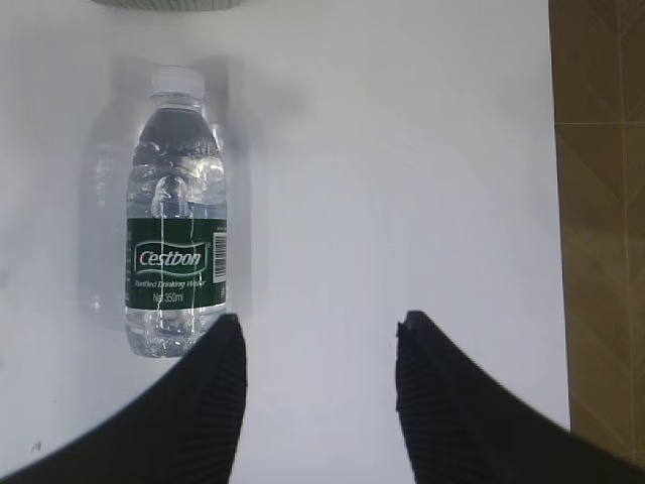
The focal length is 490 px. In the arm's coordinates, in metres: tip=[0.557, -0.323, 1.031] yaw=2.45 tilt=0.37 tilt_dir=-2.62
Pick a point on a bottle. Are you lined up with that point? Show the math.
Bottle: at (175, 264)
Where the gripper would land: (270, 230)
Offset right in the image ≈ -0.059 m
Offset up in the image ≈ -0.012 m
Image right, in the arm's axes = (cos(yaw), sin(yaw)) = (cos(2.45), sin(2.45)) = (-0.770, 0.638)
Image up, in the arm's axes = (-sin(yaw), cos(yaw)) = (-0.638, -0.770)
Move = offset right × image right + offset up × image up = -0.059 × (-0.770, 0.638) + (-0.012) × (-0.638, -0.770) = (0.053, -0.028) m
New position = tip + move = (0.557, -0.323) + (0.053, -0.028) = (0.610, -0.351) m
Length of the move = √(0.053² + (-0.028)²) = 0.060 m
Lined up (within 0.02 m)? 0.060 ≥ 0.02, so no
